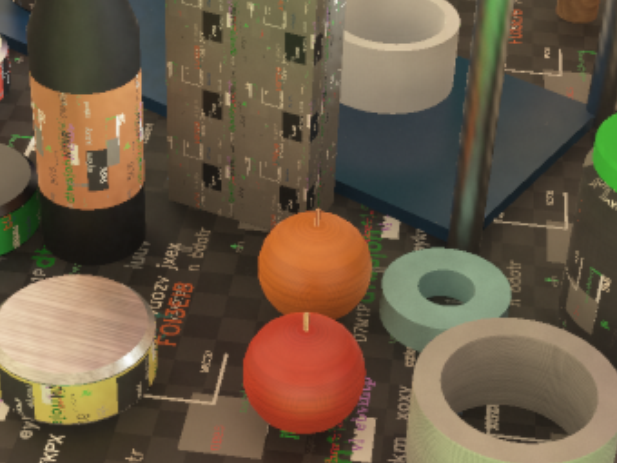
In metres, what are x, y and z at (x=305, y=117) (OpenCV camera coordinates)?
(-0.001, -0.064, 0.808)

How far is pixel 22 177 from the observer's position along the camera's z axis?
2.755 feet

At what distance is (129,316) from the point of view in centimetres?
74.4

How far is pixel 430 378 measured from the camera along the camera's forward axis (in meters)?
0.697

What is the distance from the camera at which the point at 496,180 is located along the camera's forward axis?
901mm

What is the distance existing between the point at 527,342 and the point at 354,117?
10.80 inches

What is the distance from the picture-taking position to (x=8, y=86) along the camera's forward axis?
3.179ft

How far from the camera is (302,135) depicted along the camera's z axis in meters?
0.816

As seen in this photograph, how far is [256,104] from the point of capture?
817 mm

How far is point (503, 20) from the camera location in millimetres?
757

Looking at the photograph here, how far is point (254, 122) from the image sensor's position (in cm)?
82.5

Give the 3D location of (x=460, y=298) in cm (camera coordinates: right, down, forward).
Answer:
(8.6, 3.8, 82.0)

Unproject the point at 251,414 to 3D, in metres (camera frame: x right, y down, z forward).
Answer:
(-0.029, 0.094, 0.741)
